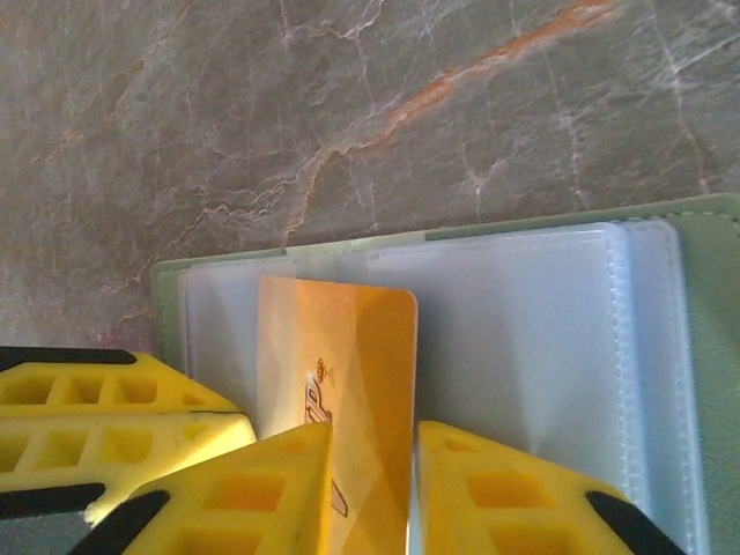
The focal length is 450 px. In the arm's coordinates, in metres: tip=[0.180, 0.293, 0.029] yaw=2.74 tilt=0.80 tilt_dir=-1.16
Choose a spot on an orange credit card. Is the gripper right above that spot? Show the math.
Orange credit card: at (338, 343)
Where the gripper would land: (376, 443)
Gap right in the picture ~ -0.011 m
Gap up in the picture ~ 0.019 m
Picture right, in the arm's axes = (cos(yaw), sin(yaw)) = (cos(2.74), sin(2.74)) = (-0.920, 0.391)
Picture up, in the arm's axes = (-sin(yaw), cos(yaw)) = (-0.391, -0.920)
Move = gap right * picture right + gap up * picture up = -0.011 * (-0.920, 0.391) + 0.019 * (-0.391, -0.920) = (0.003, -0.022) m
Target = tip + move = (0.180, 0.293) + (0.003, -0.022) = (0.183, 0.271) m
Length of the move = sqrt(0.003**2 + (-0.022)**2) = 0.022 m
Lined up (within 0.02 m)? 0.022 >= 0.02, so no
